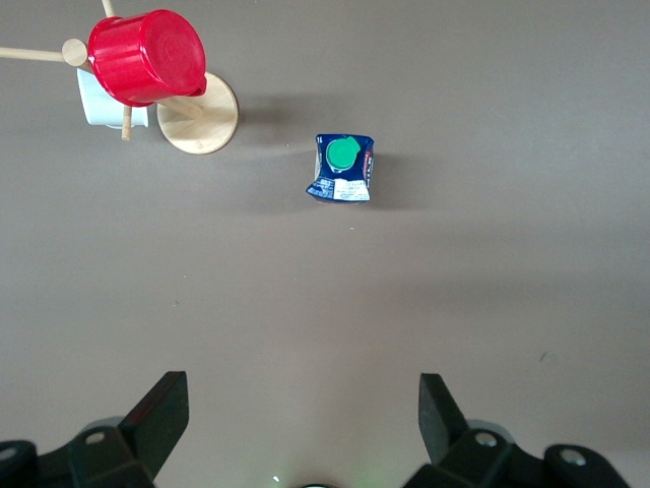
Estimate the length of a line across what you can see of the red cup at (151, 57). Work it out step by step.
Physical span ≈ 9.2 cm
Opposite edges: (93, 67), (203, 49)
Apparent span = √((203 - 93)² + (67 - 49)²) = 111 px
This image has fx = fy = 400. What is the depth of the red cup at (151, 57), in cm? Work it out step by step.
Depth = focal length × physical span / apparent span = 400 × 9.2 / 111 = 33.2 cm
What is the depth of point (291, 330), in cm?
66.6
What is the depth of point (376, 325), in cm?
65.8
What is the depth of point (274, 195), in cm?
63.0
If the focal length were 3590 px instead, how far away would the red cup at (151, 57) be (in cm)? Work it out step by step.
Depth = focal length × physical span / apparent span = 3590 × 9.2 / 111 = 297.5 cm
